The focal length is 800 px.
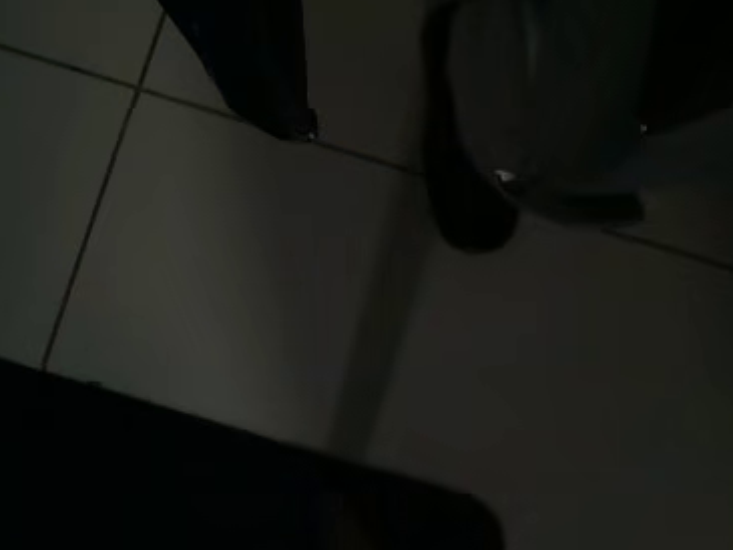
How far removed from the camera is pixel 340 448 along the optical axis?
65.2 cm

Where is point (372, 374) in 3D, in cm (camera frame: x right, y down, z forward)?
(0.6, 8.0, 65.2)

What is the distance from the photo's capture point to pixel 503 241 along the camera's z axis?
0.65 metres

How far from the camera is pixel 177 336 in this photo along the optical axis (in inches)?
25.94

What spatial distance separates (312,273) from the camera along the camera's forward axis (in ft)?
2.15

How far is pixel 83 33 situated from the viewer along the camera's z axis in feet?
2.18

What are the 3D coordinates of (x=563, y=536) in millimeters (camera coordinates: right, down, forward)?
(161, 212, 649)

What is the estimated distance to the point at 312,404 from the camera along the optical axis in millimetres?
653

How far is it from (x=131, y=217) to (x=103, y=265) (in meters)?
0.04

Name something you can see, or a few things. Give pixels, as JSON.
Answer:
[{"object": "tiled floor", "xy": [611, 424]}]

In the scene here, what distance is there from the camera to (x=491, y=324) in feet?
2.13

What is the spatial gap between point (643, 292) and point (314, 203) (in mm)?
281

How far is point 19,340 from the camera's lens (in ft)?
2.18

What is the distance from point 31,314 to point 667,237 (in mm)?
528

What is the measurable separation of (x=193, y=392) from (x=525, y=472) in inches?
10.87
